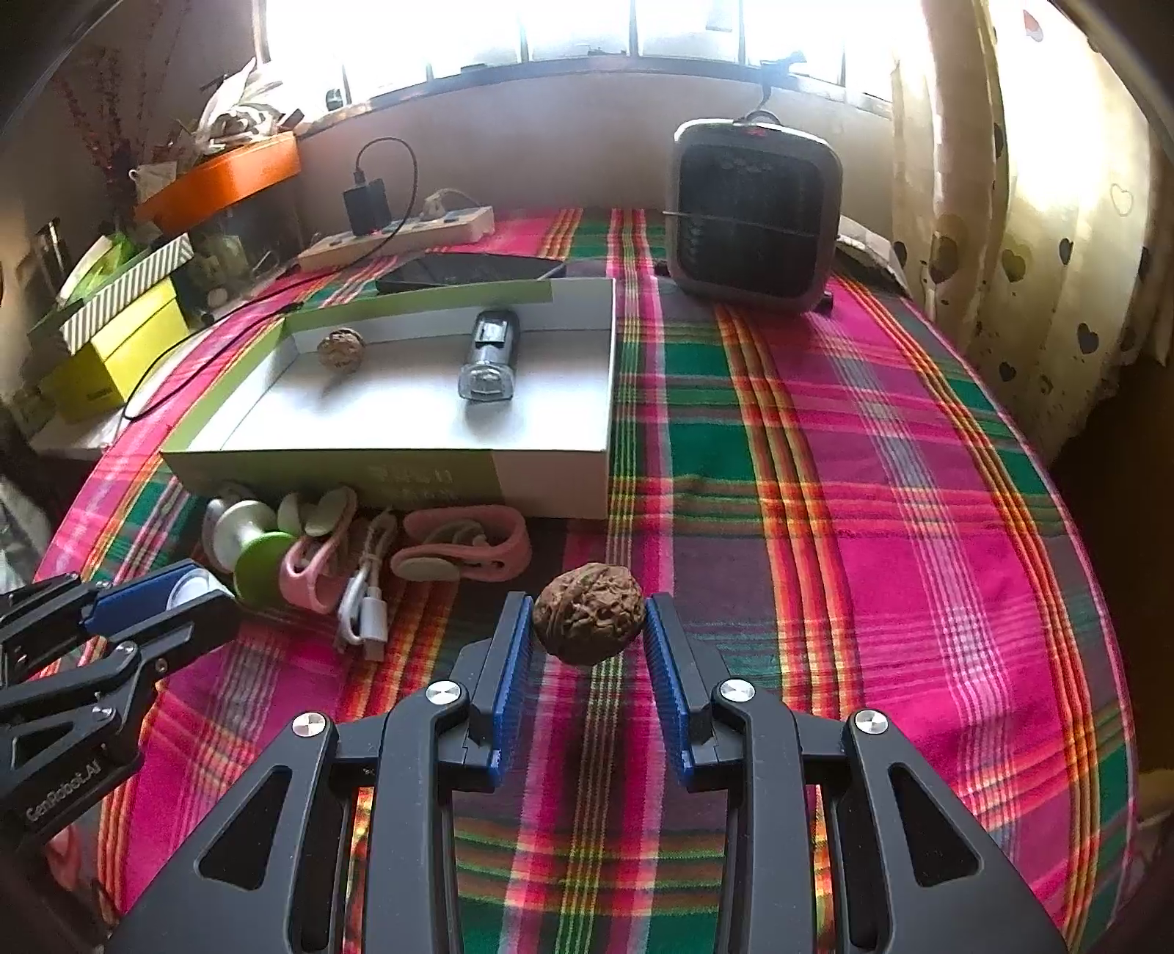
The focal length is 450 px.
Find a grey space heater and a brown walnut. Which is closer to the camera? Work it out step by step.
Grey space heater: at (756, 217), depth ~ 23.1 cm
Brown walnut: at (589, 622), depth ~ 10.6 cm
Compare the depths: 10.6 < 23.1
Closer to the camera: brown walnut
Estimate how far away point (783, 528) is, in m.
0.16
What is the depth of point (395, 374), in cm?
24.5
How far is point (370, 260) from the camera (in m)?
0.43
